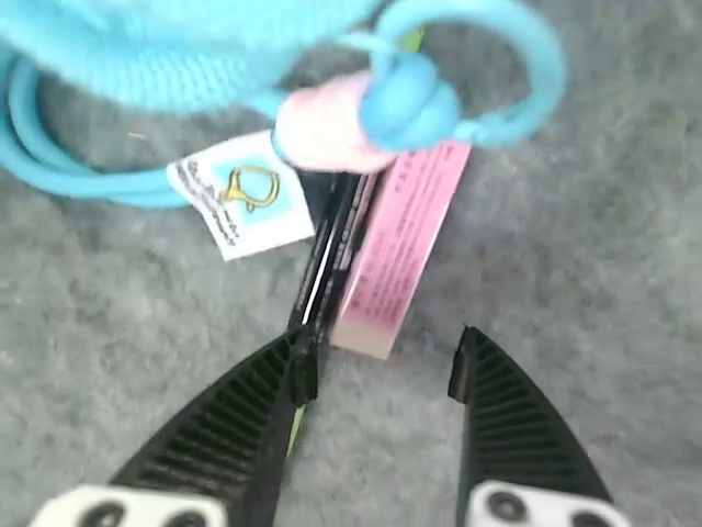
(1) For this image, determine the depth of the point at <670, 382>. Report lengths in centimeters. Just the number.
Solution: 14.6
(2) For this image, determine the depth of the point at <630, 37>. Report lengths in centimeters. Just the number.
Solution: 12.3
(3) For this image, determine the depth of the black pen at <329, 262>. Report lengths in centimeters. Just the number.
Solution: 12.7
(4) For this image, determine the depth of the pink eraser at <400, 262>. Report lengths in centimeters. Just the number.
Solution: 12.1
(5) For this image, determine the depth of the small white tag at <236, 199>. Report lengths in centimeters. Just the number.
Solution: 12.4
(6) For this image, determine the depth of the point at <551, 132>. Report lengths in centimeters. Just the number.
Solution: 12.9
(7) Checking: how far is the point at <610, 448> from my camera right now (centimeters)? Just the number.
Solution: 15.1
(8) How far away does the point at <144, 271> sit from the point where this was shot (centimeters)? Just the number.
Solution: 13.4
